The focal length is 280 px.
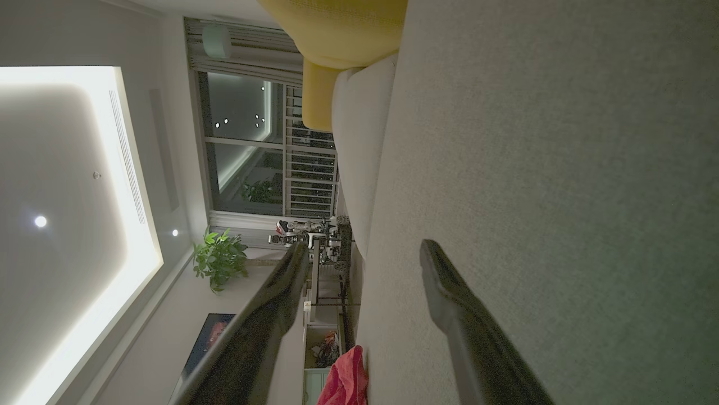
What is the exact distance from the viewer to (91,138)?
2.39 meters

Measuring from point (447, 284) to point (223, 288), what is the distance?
13.486 ft

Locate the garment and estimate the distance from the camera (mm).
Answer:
[346,382], 434 mm

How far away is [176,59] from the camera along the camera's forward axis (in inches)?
123.66

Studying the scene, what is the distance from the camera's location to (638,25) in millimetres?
86

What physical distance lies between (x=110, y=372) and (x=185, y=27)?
3.60 m

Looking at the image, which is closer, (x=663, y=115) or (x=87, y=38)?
(x=663, y=115)

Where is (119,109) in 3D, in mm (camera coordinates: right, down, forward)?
(-2284, -889, 2599)

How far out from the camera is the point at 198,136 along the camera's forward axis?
142.40 inches

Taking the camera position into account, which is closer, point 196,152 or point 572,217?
point 572,217

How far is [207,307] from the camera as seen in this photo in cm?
331.4

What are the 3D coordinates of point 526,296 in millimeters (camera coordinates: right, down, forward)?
(82, 46, 136)

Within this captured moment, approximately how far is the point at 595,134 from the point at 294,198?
4.58 m

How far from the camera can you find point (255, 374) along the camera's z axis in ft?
0.20

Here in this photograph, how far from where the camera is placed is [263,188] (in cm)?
436.4

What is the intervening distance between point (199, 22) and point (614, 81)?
13.460 ft

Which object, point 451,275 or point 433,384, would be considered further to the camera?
point 433,384

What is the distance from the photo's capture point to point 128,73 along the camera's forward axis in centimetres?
269.7
